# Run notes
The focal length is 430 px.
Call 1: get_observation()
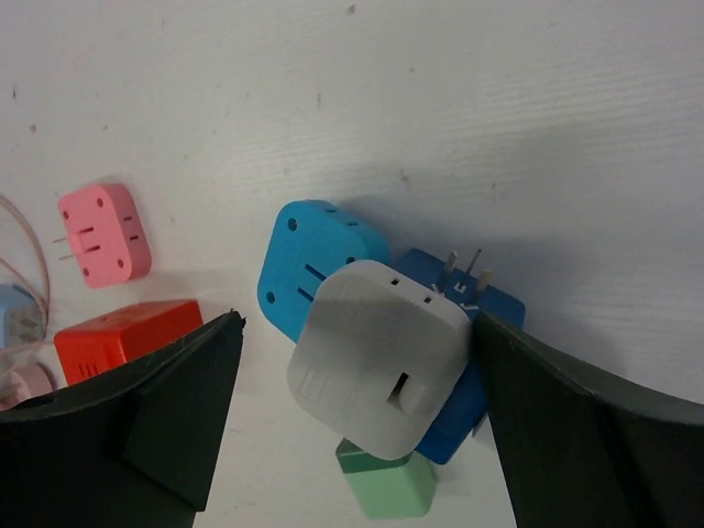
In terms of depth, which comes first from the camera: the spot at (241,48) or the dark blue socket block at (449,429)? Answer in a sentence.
The closer one is the dark blue socket block at (449,429).
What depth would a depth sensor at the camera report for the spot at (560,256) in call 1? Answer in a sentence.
The spot at (560,256) in call 1 sits about 18.9 cm away.
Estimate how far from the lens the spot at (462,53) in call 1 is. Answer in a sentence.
That's 18.4 cm.
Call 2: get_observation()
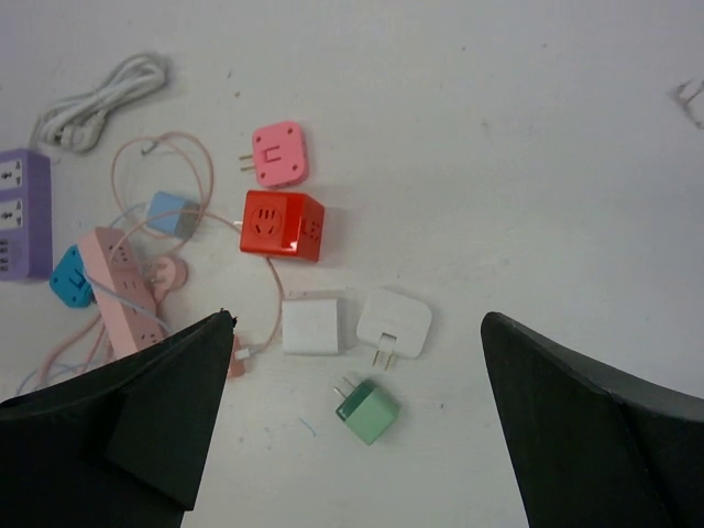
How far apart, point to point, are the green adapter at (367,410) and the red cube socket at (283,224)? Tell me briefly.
Roughly 18.5 cm.
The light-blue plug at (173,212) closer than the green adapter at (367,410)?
Nope.
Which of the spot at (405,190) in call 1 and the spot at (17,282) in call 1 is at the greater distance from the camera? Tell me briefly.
Farther: the spot at (17,282) in call 1
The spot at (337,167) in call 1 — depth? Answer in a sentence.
That's 21.9 cm.
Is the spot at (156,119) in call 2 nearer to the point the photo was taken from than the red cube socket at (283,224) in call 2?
Nope.
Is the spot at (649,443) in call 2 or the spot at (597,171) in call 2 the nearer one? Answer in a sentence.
The spot at (649,443) in call 2 sits closer.
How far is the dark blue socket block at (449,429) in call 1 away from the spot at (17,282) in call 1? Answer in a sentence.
My estimate is 36.9 cm.
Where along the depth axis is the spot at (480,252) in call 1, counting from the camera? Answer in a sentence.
I'd estimate 20.1 cm.
